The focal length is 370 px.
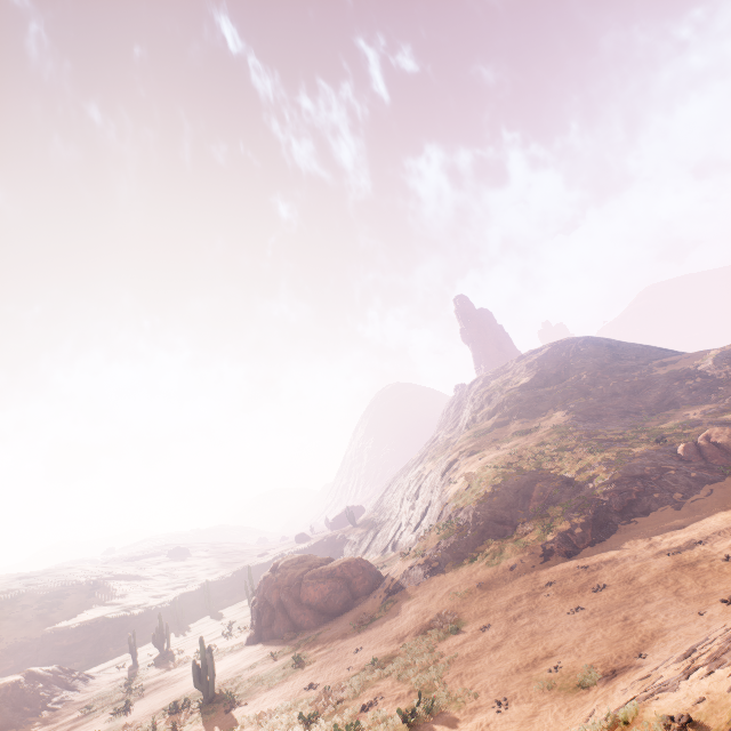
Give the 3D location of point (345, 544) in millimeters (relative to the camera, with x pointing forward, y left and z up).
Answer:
(64750, 3541, -31667)

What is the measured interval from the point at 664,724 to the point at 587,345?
68.5m

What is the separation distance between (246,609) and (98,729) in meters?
28.9

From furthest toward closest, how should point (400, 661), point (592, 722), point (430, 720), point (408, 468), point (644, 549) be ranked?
point (408, 468) → point (644, 549) → point (400, 661) → point (430, 720) → point (592, 722)

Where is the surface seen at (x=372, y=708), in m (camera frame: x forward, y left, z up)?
(12.95, -0.26, -12.16)

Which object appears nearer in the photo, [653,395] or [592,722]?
[592,722]

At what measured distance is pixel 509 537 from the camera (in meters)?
24.8

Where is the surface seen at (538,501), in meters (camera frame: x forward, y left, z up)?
(27.14, -12.85, -10.14)

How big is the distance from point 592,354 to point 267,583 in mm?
58042

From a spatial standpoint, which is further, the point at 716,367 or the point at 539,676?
the point at 716,367

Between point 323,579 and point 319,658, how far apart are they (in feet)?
27.4

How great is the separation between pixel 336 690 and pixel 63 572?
84186 mm

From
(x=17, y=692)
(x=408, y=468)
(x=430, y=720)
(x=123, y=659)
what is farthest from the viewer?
(x=408, y=468)

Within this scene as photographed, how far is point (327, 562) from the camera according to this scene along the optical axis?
31141mm

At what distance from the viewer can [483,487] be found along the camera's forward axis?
31047 mm

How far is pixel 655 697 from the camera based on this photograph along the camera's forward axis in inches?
219

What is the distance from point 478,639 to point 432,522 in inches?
821

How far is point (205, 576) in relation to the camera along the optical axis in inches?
2835

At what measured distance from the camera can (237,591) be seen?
63.8 meters

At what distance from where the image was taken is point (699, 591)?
13.0m

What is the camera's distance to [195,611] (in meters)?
58.8

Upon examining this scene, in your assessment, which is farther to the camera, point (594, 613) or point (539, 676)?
point (594, 613)

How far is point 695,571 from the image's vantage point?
14625 mm
